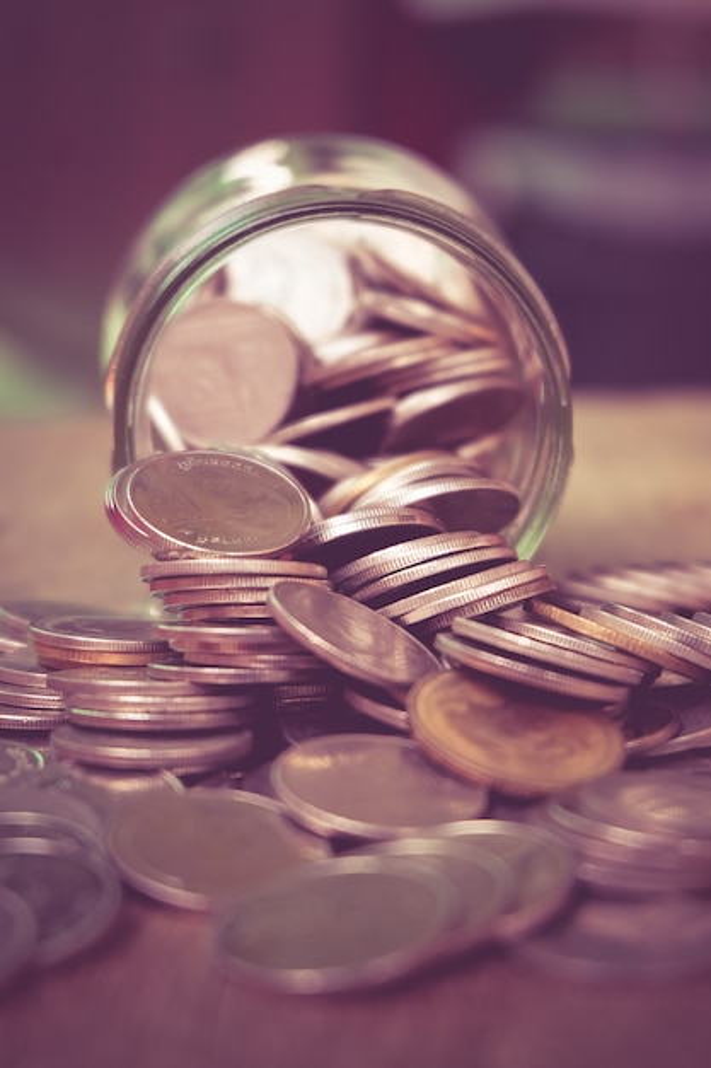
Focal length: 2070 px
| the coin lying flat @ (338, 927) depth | 8 inches |
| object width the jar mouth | 2 inches |
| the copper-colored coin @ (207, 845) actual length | 1 inch |
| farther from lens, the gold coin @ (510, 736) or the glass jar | the glass jar |
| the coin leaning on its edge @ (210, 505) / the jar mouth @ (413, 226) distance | 2 inches |
